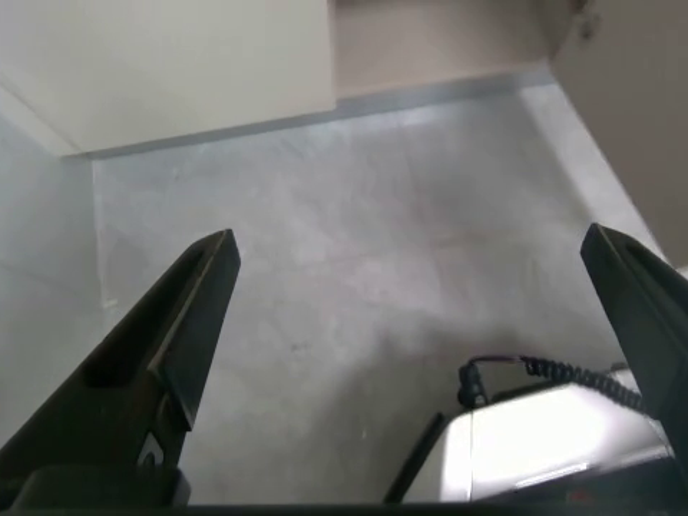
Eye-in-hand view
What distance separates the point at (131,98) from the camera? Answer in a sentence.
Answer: Its depth is about 602 mm.
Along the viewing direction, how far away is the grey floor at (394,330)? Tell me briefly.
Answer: 745 mm from the camera.
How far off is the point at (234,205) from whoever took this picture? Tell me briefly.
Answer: Somewhere near 785 mm.
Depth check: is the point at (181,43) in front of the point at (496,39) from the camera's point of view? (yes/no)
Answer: yes
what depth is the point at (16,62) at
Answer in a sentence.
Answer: It's 520 mm away.
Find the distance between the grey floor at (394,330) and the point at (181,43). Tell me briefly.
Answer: roughly 491 mm
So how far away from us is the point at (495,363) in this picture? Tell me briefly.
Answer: Roughly 740 mm.
